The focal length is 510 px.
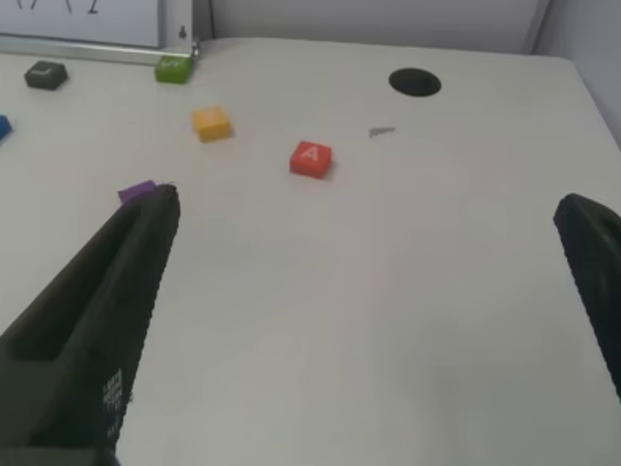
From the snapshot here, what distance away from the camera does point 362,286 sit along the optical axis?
1.249ft

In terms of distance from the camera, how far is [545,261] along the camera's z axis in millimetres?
402

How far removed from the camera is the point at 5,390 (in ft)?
0.24

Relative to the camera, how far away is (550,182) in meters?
0.47

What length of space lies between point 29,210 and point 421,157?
0.34 metres

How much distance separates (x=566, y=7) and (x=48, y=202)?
2.083 ft

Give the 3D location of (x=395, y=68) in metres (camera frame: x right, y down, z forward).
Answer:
(0.100, -0.191, 0.593)

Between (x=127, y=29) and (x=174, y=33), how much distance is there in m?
0.05

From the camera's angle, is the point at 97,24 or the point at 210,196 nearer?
the point at 210,196

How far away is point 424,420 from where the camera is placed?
0.31m

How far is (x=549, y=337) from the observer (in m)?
0.35

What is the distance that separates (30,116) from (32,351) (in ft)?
1.66

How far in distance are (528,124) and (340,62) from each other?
22.2 centimetres

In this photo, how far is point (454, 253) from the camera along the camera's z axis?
40.5cm

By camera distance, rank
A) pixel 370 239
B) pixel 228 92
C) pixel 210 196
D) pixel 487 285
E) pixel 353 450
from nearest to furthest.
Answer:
pixel 353 450
pixel 487 285
pixel 370 239
pixel 210 196
pixel 228 92

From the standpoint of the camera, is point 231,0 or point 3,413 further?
point 231,0

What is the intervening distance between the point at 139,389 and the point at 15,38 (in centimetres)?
46.8

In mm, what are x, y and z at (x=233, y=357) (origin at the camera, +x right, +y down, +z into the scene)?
(-50, 82, 339)

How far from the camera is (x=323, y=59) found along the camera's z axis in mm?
601

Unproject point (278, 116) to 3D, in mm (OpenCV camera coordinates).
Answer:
(-31, -119, 523)

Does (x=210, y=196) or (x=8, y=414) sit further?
(x=210, y=196)

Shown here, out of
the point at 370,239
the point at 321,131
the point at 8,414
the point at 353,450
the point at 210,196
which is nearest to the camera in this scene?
the point at 8,414

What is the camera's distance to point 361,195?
44.8 centimetres
